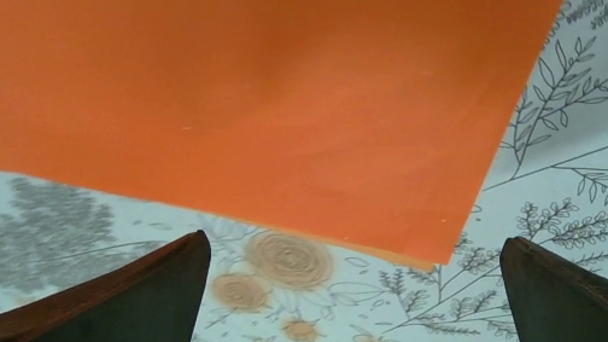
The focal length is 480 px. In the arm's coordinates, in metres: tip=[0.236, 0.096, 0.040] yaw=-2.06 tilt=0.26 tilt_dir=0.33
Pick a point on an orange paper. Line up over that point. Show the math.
Orange paper: pixel (305, 64)
Spot straight below the gripper: (370, 180)
Gap right in the image: about -0.022 m
Gap up in the image: about 0.044 m
Image right, in the arm's axes = (cos(yaw), sin(yaw)) = (cos(-2.06), sin(-2.06)) = (-0.470, -0.883)
Image up, in the arm's axes = (-sin(yaw), cos(yaw)) = (0.883, -0.470)
Move = gap right * image right + gap up * image up = -0.022 * (-0.470, -0.883) + 0.044 * (0.883, -0.470) = (0.049, -0.001) m
New position = tip + move = (0.236, 0.096) + (0.049, -0.001) = (0.285, 0.095) m
Distance to move = sqrt(0.049^2 + (-0.001)^2) = 0.049 m
Lined up before moving (within 0.02 m)? 0.049 >= 0.02, so no
